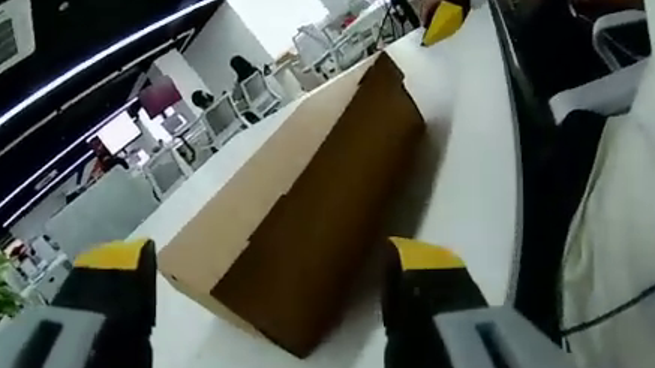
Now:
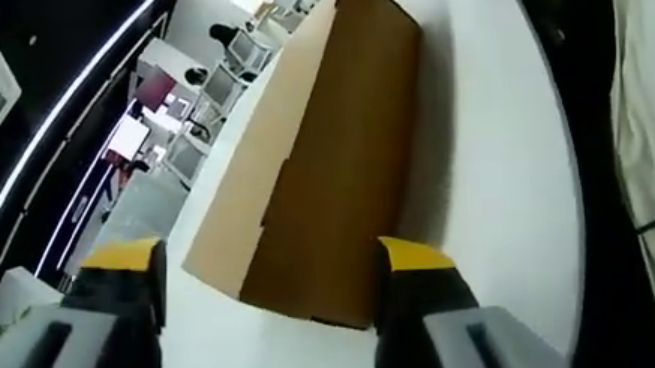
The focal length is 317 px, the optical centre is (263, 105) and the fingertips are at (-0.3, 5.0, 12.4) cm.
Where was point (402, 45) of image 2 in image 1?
[403, 135]
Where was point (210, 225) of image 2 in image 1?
[186, 238]
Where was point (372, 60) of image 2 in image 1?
[372, 142]
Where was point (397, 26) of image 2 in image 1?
[405, 117]
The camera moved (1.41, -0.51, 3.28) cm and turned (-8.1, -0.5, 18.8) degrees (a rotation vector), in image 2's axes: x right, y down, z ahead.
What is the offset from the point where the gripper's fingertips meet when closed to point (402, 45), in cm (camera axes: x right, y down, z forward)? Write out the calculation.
Same point in image 1: (403, 135)
Lens distortion: small
Without the rotation = (403, 135) rotated by (8.1, 0.5, -18.8) degrees = (402, 43)
Shift in y = 43 - 45 = -2 px, too small to triangulate
Depth ≈ 27.0 cm
Right of the camera ≈ 12.9 cm
Down from the camera ≈ -5.6 cm
From the fingertips = (right, down, depth) - fingertips = (12.9, -5.6, 27.0) - (-0.3, 5.0, 12.4) = (13.2, -10.6, 14.6) cm
Between the fingers? no
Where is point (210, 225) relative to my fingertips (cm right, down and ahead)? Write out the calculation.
Same point in image 1: (186, 238)
Lens distortion: too large to triangulate
Depth ≈ 25.1 cm
Right of the camera ≈ -4.5 cm
Down from the camera ≈ 10.1 cm
From the fingertips = (right, down, depth) - fingertips = (-4.5, 10.1, 25.1) - (-0.3, 5.0, 12.4) = (-4.2, 5.1, 12.7) cm
Between the fingers? no
